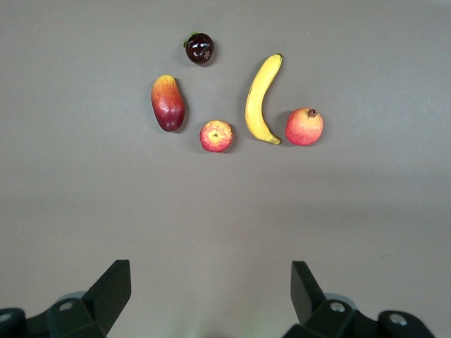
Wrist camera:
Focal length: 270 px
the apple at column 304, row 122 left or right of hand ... right
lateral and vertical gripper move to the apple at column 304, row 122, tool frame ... right 16 cm, up 13 cm
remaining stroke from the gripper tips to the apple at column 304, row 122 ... 39 cm
